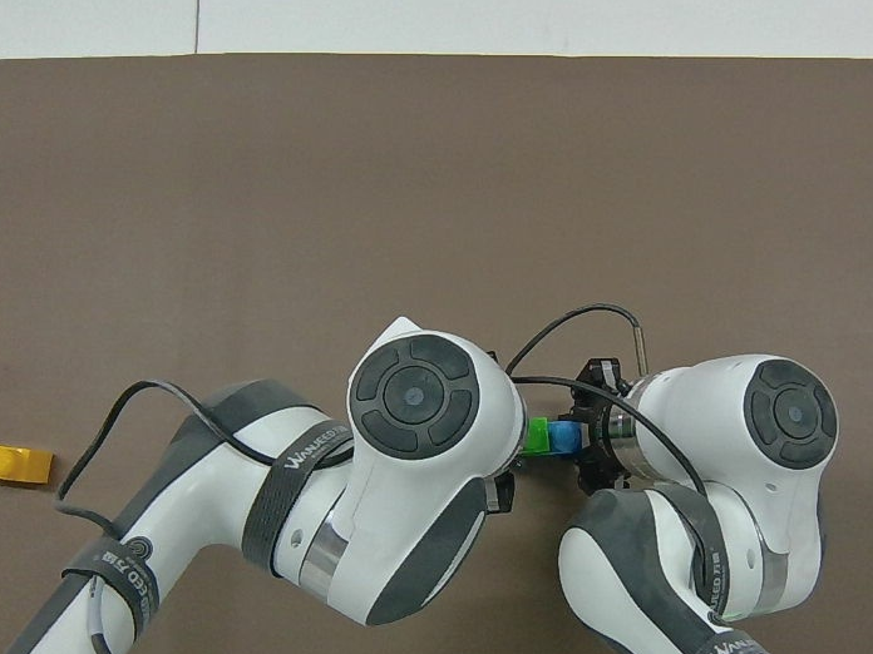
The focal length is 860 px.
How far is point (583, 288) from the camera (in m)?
0.88
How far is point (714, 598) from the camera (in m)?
0.54
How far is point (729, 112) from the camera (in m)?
0.89
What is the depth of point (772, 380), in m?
0.53
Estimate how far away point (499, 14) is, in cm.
91.1
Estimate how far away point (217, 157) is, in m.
0.89
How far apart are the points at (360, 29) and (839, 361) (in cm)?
60.7
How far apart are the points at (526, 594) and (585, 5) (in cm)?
61.9
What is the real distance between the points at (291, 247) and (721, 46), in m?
0.50
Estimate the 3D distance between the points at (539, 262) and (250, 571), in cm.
42.2
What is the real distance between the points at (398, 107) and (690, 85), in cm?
30.5
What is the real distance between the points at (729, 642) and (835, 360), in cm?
47.9
